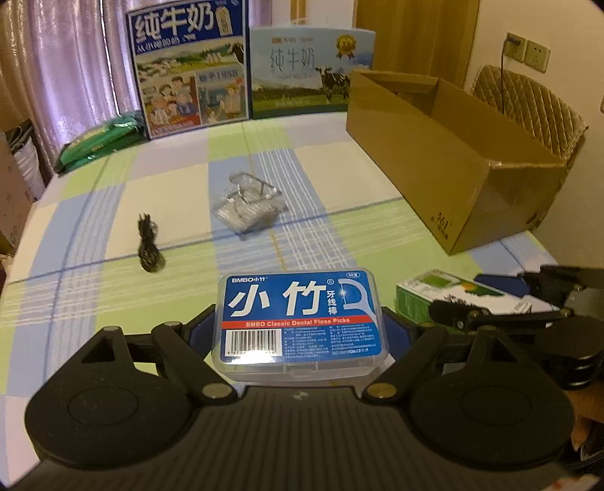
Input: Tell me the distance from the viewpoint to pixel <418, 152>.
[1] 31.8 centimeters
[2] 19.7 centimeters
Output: 1
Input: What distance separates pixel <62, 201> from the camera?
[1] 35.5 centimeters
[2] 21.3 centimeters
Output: 1
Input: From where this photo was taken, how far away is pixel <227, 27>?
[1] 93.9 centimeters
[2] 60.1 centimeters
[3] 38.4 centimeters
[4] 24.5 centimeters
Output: 3
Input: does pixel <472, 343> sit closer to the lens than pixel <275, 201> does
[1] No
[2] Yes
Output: 2
